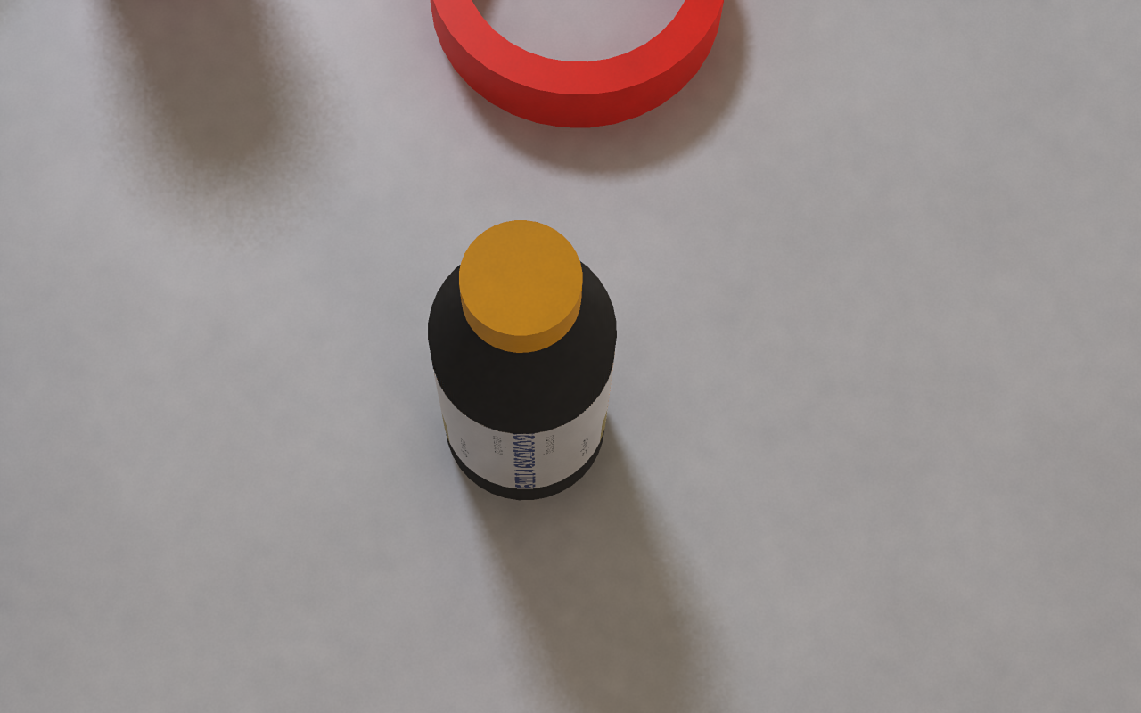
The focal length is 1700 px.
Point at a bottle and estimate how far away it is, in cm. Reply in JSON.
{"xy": [522, 361], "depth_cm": 42.5}
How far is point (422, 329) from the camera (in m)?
0.541
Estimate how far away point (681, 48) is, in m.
0.547
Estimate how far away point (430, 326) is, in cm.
44.7
